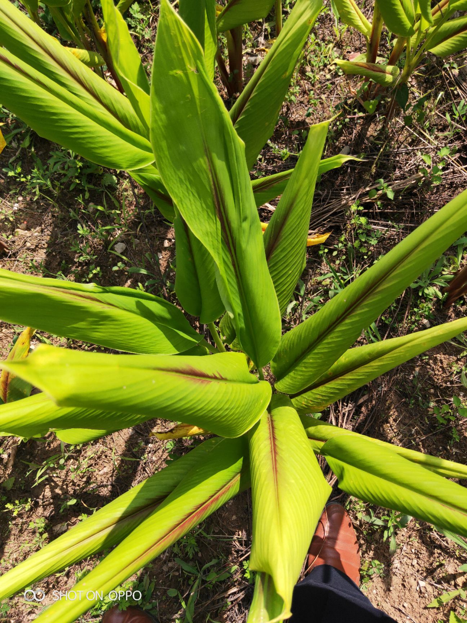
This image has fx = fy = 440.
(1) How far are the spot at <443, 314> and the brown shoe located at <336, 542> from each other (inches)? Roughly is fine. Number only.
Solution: 24
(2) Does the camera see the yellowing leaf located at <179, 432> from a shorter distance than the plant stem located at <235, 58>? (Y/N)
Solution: Y.
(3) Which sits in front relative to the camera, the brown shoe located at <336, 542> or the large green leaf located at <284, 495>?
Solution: large green leaf
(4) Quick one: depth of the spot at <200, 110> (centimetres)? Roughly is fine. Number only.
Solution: 51
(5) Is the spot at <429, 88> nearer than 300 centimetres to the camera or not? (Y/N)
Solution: Y.
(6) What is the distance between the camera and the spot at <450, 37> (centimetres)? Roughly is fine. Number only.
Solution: 95
